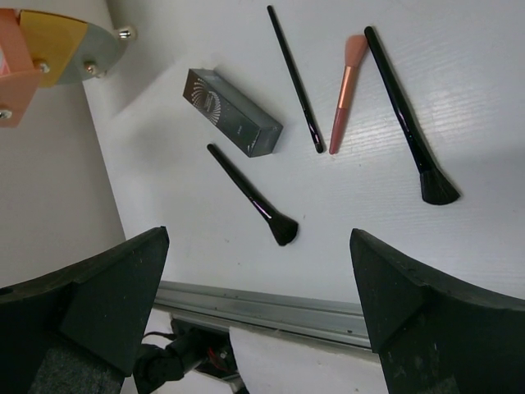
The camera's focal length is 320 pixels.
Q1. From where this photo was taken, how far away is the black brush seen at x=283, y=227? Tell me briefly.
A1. 409mm.

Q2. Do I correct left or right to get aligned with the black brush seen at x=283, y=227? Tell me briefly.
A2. I'd say right.

